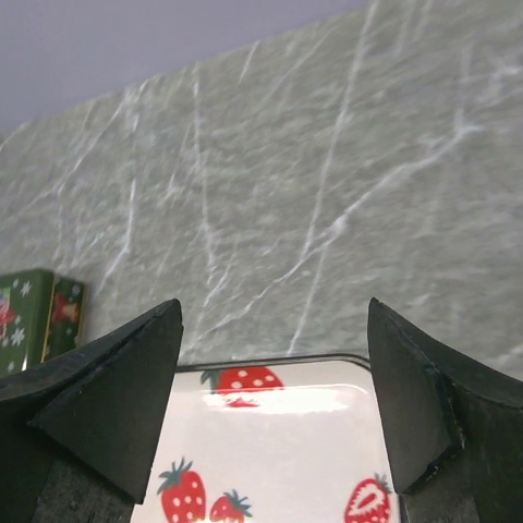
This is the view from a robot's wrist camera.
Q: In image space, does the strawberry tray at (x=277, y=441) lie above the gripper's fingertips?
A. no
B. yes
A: A
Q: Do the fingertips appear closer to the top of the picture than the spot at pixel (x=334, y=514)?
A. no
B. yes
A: B
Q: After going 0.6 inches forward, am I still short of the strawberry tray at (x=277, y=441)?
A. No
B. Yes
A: B
